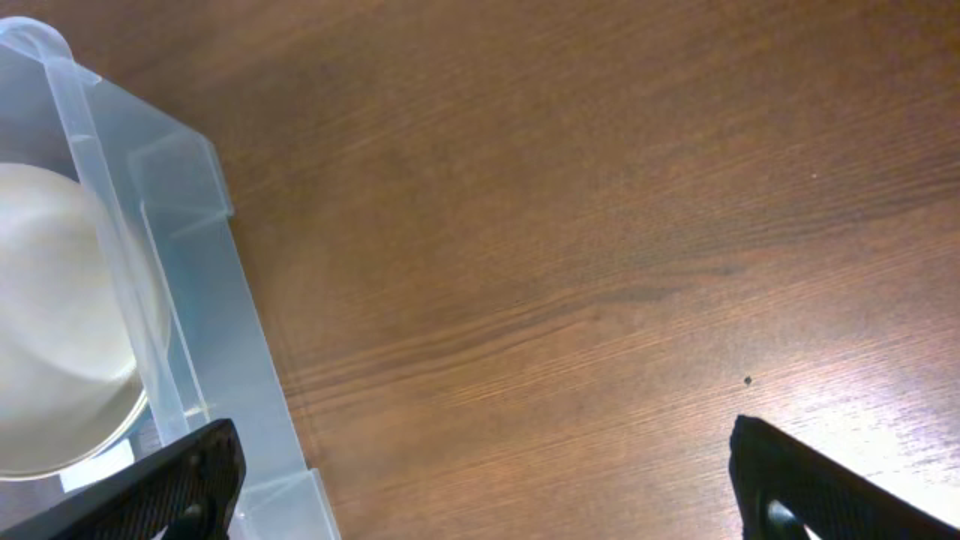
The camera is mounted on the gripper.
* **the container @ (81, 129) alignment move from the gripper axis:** left 8.1 inches, up 1.3 inches
